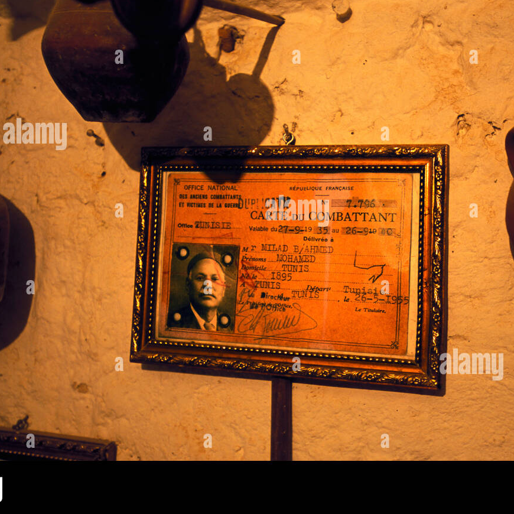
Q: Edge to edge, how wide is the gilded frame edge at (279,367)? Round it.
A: about 16 cm
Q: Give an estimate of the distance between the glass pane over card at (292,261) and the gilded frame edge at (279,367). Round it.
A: about 6 cm
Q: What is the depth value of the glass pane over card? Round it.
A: about 32 cm
